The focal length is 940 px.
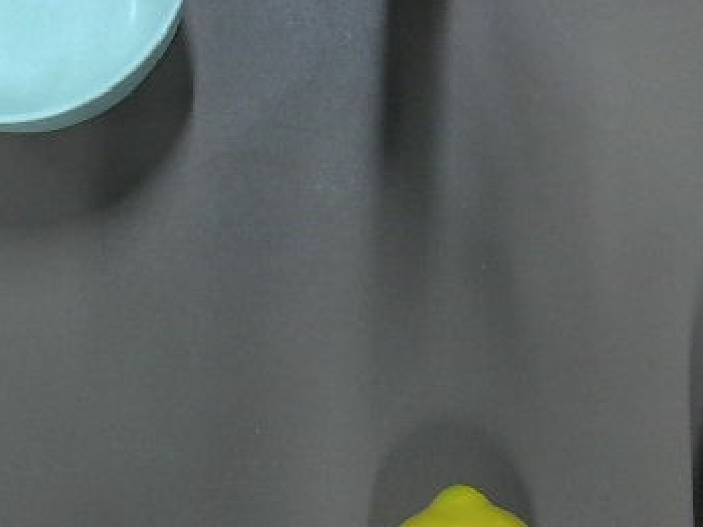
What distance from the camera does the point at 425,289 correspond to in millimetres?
380

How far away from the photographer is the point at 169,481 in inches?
14.07

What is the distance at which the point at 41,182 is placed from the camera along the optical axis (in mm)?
380

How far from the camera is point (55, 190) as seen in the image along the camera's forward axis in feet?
1.25

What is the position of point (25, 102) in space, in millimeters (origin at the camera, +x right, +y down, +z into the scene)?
(-133, -66, 377)

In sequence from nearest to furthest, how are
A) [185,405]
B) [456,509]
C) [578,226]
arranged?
1. [456,509]
2. [185,405]
3. [578,226]

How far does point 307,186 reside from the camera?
1.266 feet

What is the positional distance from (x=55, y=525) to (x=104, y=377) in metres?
0.06

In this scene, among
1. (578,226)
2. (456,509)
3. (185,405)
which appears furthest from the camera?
(578,226)

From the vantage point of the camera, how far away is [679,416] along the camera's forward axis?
375 millimetres

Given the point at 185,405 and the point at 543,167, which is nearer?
the point at 185,405

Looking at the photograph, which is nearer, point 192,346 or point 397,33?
point 192,346

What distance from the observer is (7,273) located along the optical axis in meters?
0.37

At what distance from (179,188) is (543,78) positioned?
0.510 ft

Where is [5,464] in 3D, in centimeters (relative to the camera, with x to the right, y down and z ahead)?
(-13.6, 7.9, 35.5)

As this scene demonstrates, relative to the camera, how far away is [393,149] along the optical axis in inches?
15.41

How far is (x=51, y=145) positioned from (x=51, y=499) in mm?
144

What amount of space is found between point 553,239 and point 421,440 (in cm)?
9.7

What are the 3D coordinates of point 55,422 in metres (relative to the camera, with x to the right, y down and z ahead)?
(-0.117, 0.062, 0.359)

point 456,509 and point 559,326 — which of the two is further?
point 559,326

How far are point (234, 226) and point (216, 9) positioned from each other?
0.309 feet

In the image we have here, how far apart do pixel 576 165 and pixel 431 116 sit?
61mm

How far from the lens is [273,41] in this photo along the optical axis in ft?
1.31
